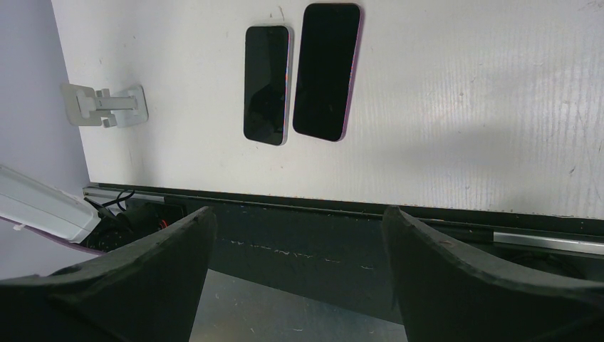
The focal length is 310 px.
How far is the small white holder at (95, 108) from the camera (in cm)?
53.6
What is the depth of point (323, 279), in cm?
41.6
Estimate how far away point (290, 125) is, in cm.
39.6
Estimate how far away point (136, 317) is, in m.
0.08
